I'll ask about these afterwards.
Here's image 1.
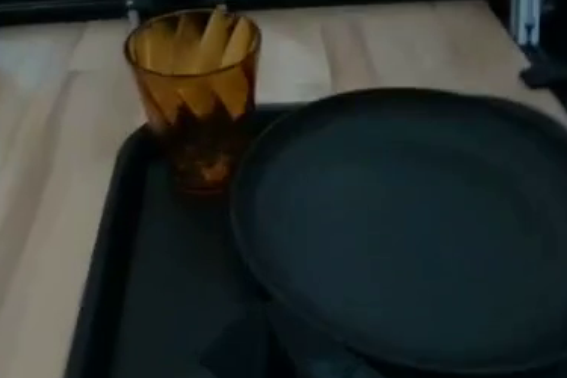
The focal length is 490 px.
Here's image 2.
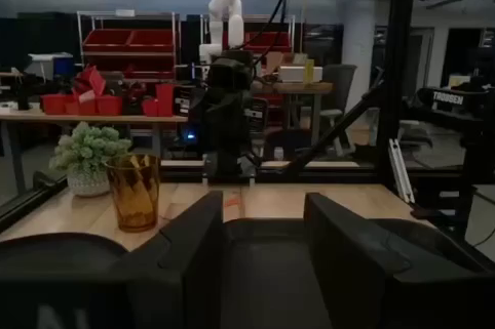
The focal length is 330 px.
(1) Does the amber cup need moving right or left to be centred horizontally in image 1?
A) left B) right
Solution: B
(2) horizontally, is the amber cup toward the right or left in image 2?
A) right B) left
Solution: B
